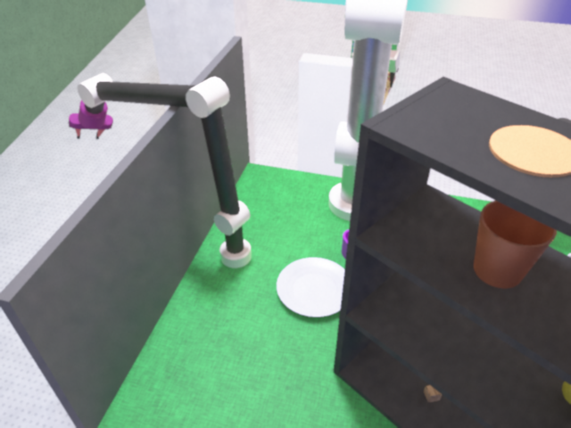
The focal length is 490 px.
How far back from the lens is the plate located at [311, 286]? 43.0 in
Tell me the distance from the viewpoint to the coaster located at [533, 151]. 20.6 in
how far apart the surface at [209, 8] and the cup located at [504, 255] 83.4 in
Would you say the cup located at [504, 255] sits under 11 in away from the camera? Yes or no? no
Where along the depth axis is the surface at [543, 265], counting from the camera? 25.4 in
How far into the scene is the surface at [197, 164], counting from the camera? 42.8 in
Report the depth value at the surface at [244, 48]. 99.6 in
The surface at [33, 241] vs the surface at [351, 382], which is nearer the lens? the surface at [351, 382]
